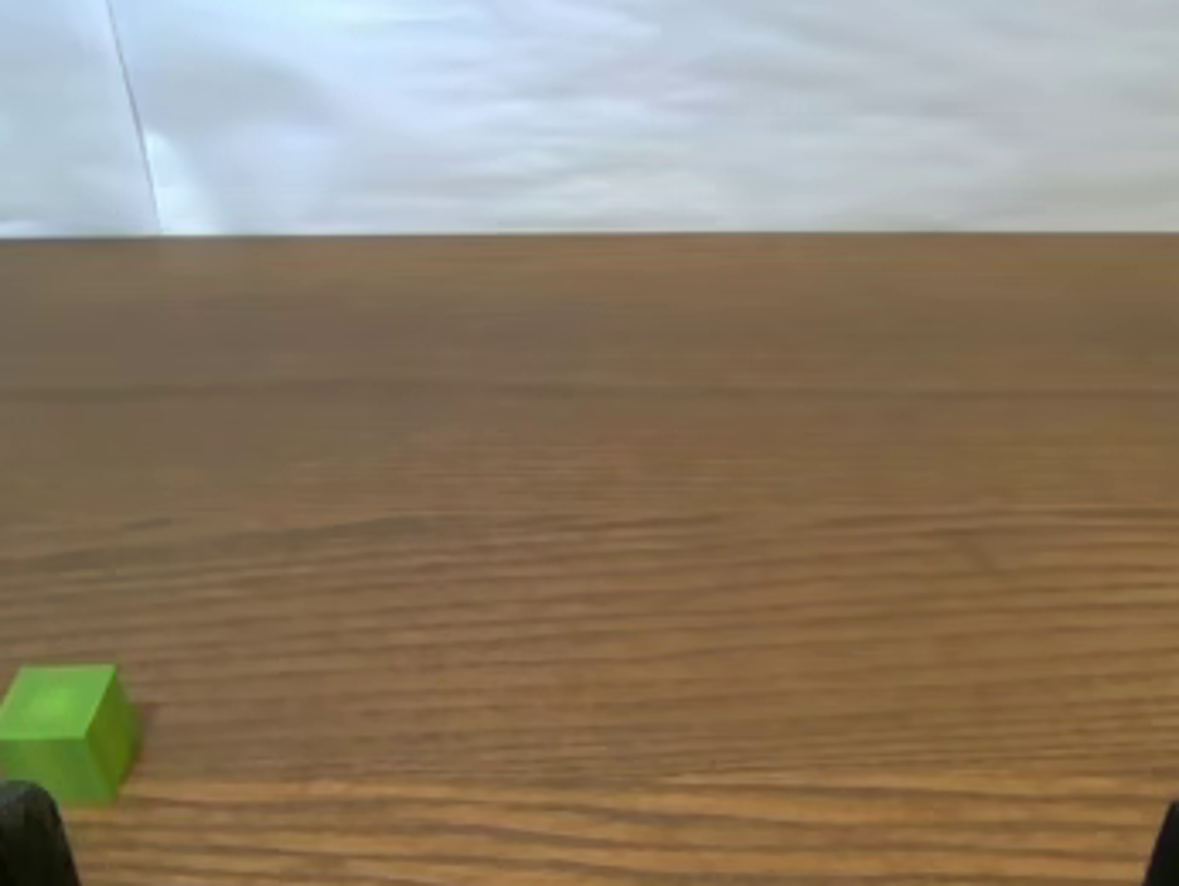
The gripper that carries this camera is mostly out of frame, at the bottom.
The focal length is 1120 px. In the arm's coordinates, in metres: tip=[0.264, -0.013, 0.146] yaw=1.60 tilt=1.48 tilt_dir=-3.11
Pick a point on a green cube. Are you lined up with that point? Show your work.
Green cube: pixel (63, 734)
Where the gripper would land, going straight down: below the picture
Error right in the picture ≈ -0.142 m
Error up in the picture ≈ 0.139 m
Picture right, in the arm's axes = (cos(yaw), sin(yaw)) = (cos(1.60), sin(1.60)) = (-0.029, 1.000)
Picture up, in the arm's axes = (-sin(yaw), cos(yaw)) = (-1.000, -0.029)
Move = error right × picture right + error up × picture up = -0.142 × (-0.029, 1.000) + 0.139 × (-1.000, -0.029) = (-0.135, -0.146) m
New position = tip + move = (0.264, -0.013) + (-0.135, -0.146) = (0.129, -0.159) m
Distance to move = √((-0.135)² + (-0.146)²) = 0.199 m
Lined up (within 0.02 m)? 0.199 ≥ 0.02, so no
